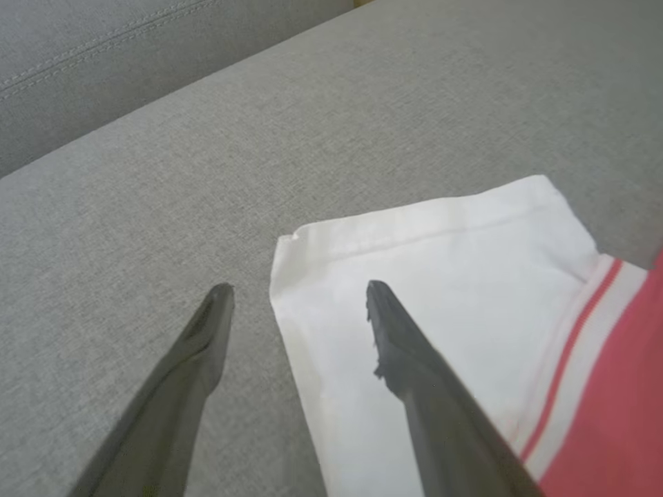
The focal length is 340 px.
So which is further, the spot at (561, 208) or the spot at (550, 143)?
the spot at (550, 143)
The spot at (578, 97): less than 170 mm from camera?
no
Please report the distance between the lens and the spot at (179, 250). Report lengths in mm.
141 mm
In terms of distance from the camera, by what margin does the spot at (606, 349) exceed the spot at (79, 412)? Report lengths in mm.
33 mm
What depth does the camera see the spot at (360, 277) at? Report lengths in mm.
142 mm
